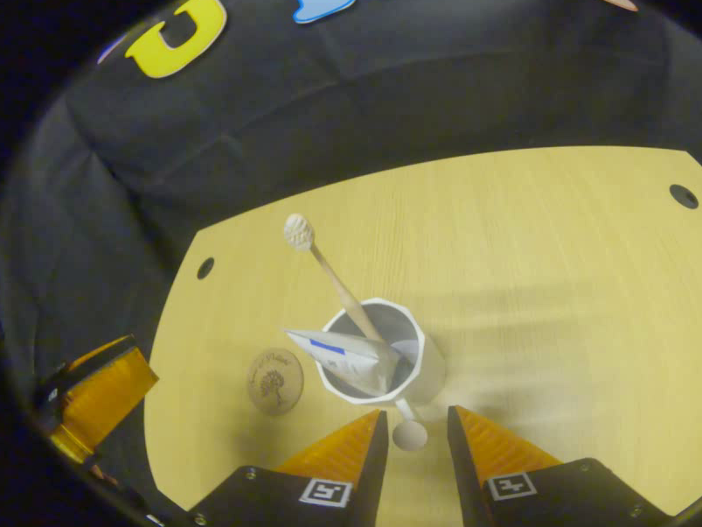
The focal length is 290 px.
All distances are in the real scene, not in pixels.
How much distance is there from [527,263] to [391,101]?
39.9 centimetres

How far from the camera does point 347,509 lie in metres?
0.051

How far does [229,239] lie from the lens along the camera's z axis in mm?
569

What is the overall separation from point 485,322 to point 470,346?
0.094 ft

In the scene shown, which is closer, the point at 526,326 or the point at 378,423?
the point at 378,423

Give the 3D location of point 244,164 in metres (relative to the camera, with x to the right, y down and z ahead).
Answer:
(-0.263, -0.276, 0.628)

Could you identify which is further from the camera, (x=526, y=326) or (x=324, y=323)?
(x=324, y=323)

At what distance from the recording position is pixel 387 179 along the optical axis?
0.453 m

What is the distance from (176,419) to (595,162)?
2.660 ft

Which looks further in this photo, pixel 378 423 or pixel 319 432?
pixel 319 432

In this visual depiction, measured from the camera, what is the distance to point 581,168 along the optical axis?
0.296 meters

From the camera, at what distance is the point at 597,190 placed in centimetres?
26.1

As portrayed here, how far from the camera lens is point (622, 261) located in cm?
19.7

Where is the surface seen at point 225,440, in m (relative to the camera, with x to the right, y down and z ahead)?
(-0.181, 0.247, 0.282)

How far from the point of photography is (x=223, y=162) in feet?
2.070

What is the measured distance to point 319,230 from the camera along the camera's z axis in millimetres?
440

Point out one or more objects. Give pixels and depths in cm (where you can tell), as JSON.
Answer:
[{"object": "pale wooden counter", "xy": [550, 249], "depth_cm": 24.7}, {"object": "coaster", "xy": [275, 381], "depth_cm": 30.2}, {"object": "white cup", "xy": [423, 368]}, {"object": "toothbrush", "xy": [336, 280]}]

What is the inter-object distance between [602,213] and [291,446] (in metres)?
0.466
